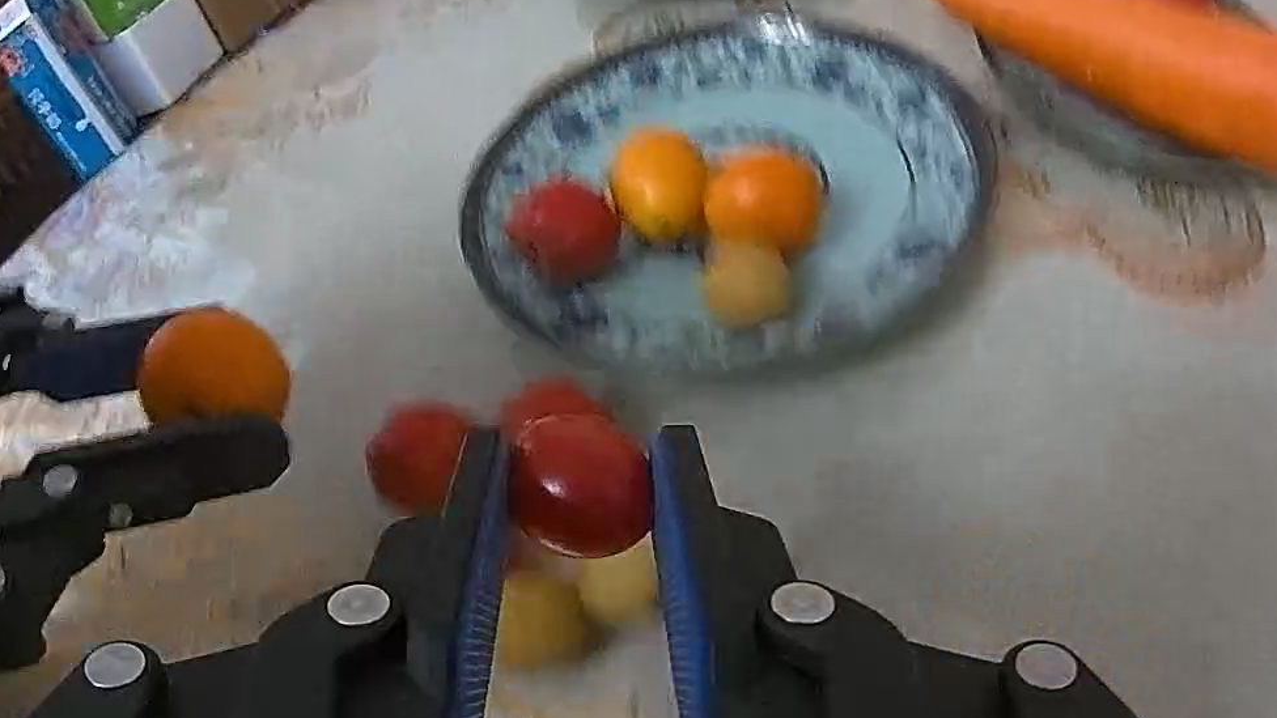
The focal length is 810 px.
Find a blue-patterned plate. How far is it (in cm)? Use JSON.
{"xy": [899, 141], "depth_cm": 25.9}
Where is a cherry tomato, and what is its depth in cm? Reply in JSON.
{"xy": [580, 478], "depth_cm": 11.4}
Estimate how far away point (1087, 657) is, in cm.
13.4
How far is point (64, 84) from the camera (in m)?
1.30
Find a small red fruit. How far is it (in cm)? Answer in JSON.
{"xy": [565, 224], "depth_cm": 23.4}
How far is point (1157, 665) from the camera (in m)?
0.13
